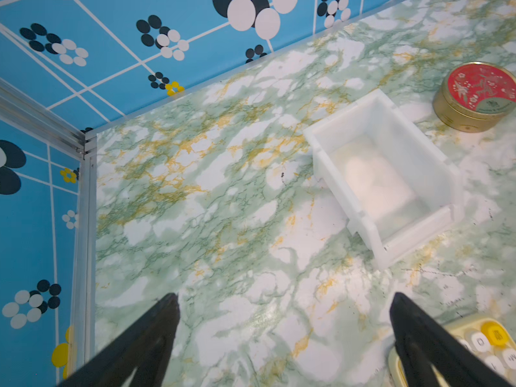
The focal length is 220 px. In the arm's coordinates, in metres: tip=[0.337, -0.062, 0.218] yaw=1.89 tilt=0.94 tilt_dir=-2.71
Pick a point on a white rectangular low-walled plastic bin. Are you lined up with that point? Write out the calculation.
White rectangular low-walled plastic bin: at (392, 180)
Going straight down, the gripper lands at: (302, 300)
Offset right in the picture: about 0.141 m
Offset up in the picture: about 0.146 m
Picture right, in the arm's axes = (cos(yaw), sin(yaw)) = (cos(1.89), sin(1.89)) = (-0.314, 0.949)
Picture up, in the arm's axes = (-sin(yaw), cos(yaw)) = (-0.949, -0.314)
Move = offset right * picture right + offset up * picture up = 0.141 * (-0.314, 0.949) + 0.146 * (-0.949, -0.314) = (-0.183, 0.088) m
New position = tip + move = (0.337, -0.062) + (-0.183, 0.088) = (0.154, 0.026) m
Distance to move = sqrt((-0.183)^2 + 0.088^2) = 0.203 m
Lined up (within 0.02 m)? 0.203 >= 0.02, so no
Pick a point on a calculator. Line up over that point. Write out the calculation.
Calculator: at (481, 333)
Going straight down, the gripper lands at: (302, 300)
Offset right in the picture: about 0.182 m
Offset up in the picture: about -0.031 m
Picture right, in the arm's axes = (cos(yaw), sin(yaw)) = (cos(1.89), sin(1.89)) = (-0.314, 0.949)
Picture up, in the arm's axes = (-sin(yaw), cos(yaw)) = (-0.949, -0.314)
Move = offset right * picture right + offset up * picture up = 0.182 * (-0.314, 0.949) + (-0.031) * (-0.949, -0.314) = (-0.028, 0.182) m
New position = tip + move = (0.337, -0.062) + (-0.028, 0.182) = (0.309, 0.120) m
Distance to move = sqrt((-0.028)^2 + 0.182^2) = 0.184 m
Already lined up (within 0.02 m)? 0.184 >= 0.02, so no
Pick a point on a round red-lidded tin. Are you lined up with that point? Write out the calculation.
Round red-lidded tin: at (481, 93)
Going straight down, the gripper lands at: (302, 300)
Offset right in the picture: about 0.275 m
Offset up in the picture: about 0.250 m
Picture right, in the arm's axes = (cos(yaw), sin(yaw)) = (cos(1.89), sin(1.89)) = (-0.314, 0.949)
Picture up, in the arm's axes = (-sin(yaw), cos(yaw)) = (-0.949, -0.314)
Move = offset right * picture right + offset up * picture up = 0.275 * (-0.314, 0.949) + 0.250 * (-0.949, -0.314) = (-0.324, 0.182) m
New position = tip + move = (0.337, -0.062) + (-0.324, 0.182) = (0.013, 0.120) m
Distance to move = sqrt((-0.324)^2 + 0.182^2) = 0.372 m
Lined up (within 0.02 m)? 0.372 >= 0.02, so no
